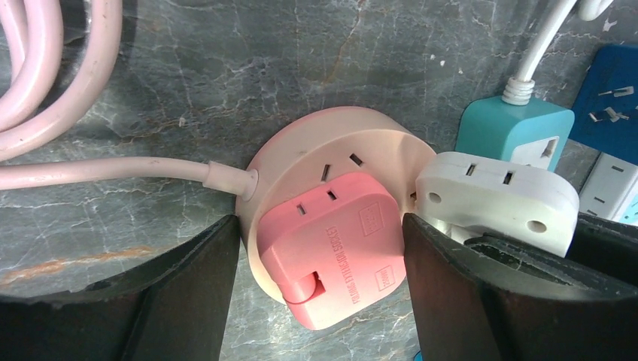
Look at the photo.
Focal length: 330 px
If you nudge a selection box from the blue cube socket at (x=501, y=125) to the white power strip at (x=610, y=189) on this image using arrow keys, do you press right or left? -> Right.
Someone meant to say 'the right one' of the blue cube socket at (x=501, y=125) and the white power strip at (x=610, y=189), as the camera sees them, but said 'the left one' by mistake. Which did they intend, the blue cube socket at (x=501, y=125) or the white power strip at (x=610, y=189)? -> The white power strip.
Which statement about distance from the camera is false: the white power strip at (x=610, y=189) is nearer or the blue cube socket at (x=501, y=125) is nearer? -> The white power strip is nearer.
